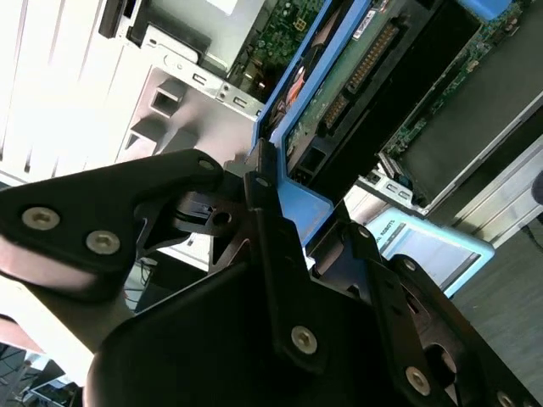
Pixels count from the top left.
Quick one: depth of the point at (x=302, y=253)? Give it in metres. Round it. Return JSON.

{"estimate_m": 0.09}

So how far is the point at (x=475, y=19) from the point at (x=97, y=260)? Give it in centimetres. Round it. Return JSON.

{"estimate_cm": 13}

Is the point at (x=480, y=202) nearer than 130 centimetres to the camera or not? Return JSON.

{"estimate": true}

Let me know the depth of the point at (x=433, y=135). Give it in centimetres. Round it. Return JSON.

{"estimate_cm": 42}

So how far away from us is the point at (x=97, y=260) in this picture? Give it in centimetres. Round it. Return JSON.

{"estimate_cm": 6}

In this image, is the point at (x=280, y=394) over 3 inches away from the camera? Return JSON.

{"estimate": false}

